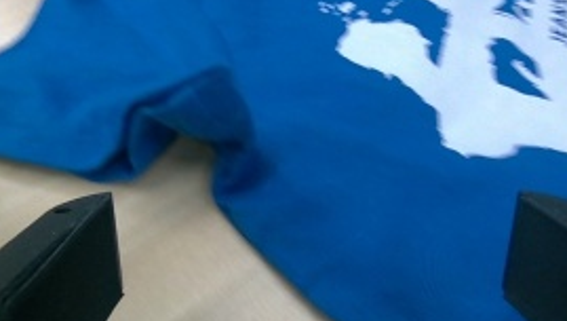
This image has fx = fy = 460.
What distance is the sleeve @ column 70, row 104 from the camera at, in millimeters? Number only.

159

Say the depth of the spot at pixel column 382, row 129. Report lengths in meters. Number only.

0.155

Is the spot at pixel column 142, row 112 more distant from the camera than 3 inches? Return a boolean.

true

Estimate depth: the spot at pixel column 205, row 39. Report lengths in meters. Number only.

0.185

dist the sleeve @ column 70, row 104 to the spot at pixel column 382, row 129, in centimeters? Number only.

10.8

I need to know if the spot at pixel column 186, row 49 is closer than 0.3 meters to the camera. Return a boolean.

true

